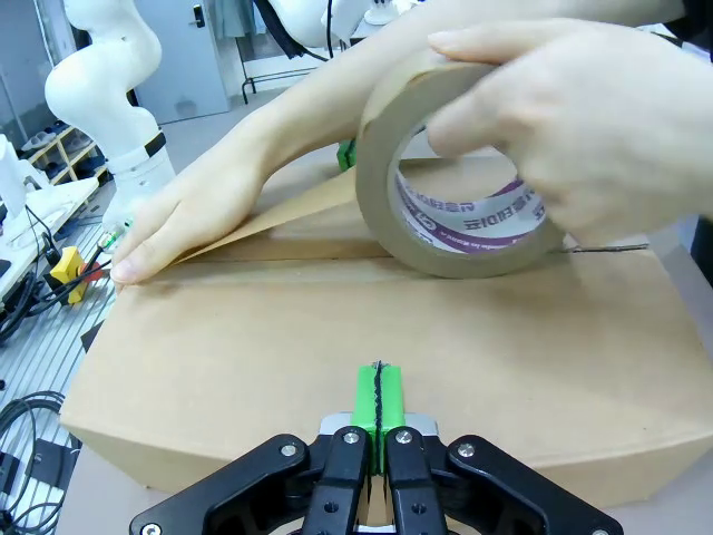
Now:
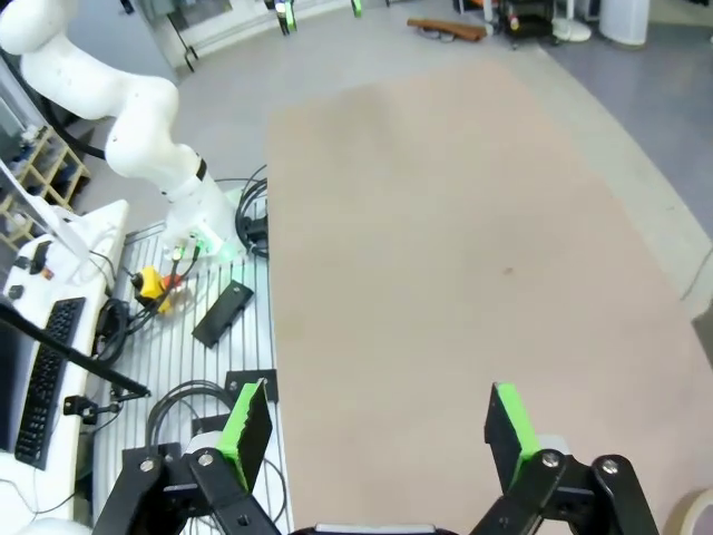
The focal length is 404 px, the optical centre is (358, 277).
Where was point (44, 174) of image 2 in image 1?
[70, 154]
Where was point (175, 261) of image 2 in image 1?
[99, 248]
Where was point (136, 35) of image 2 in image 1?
[200, 49]
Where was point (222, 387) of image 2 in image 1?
hidden
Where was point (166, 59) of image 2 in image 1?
[223, 82]
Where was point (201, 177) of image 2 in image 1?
[150, 152]
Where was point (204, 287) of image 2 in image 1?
[118, 289]
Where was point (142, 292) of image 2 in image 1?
[52, 271]
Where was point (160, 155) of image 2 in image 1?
[106, 105]
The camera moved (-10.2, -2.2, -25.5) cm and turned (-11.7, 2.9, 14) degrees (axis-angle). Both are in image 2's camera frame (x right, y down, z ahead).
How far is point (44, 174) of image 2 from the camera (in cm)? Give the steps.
In image 1: (70, 154)
Lens distortion: too large to triangulate
Depth by eye ≈ 244.8 cm
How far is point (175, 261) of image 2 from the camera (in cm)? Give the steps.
In image 1: (99, 248)
Lens distortion: too large to triangulate
Depth by eye ≈ 84.2 cm
